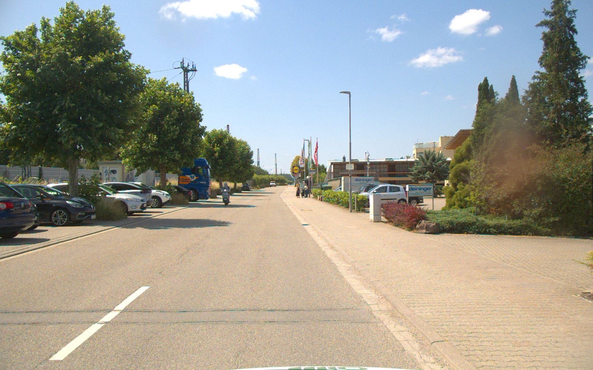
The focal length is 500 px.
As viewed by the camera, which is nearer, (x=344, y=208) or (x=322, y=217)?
(x=322, y=217)

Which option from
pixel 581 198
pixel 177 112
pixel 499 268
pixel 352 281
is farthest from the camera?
pixel 177 112

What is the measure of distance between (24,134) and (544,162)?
18.7m

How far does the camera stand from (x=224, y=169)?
232 ft

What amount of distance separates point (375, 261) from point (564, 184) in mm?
8289

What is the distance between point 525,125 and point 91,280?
53.4 feet

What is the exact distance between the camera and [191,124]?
3631 cm

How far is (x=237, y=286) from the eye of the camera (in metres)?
7.41

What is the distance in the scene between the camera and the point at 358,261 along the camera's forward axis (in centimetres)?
980

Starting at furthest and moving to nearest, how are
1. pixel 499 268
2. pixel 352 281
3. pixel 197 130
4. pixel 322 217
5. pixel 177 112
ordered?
pixel 197 130, pixel 177 112, pixel 322 217, pixel 499 268, pixel 352 281

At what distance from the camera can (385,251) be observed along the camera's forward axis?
11245mm

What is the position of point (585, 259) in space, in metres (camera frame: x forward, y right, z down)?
(7.02, 4.00, 1.05)

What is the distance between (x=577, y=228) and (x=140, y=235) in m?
13.0

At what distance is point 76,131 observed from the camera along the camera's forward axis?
1934cm

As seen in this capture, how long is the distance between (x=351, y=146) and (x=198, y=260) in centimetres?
1889

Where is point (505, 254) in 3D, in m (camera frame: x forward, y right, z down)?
(10.80, 4.43, 1.50)

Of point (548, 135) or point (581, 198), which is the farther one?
point (548, 135)

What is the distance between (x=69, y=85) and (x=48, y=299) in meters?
15.4

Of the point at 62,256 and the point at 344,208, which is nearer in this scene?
the point at 62,256

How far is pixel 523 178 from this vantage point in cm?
1550

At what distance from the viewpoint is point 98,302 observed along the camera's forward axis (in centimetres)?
641

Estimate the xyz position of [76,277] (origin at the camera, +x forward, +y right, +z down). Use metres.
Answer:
(8.19, -3.69, 1.50)

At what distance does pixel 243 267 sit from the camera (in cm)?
923
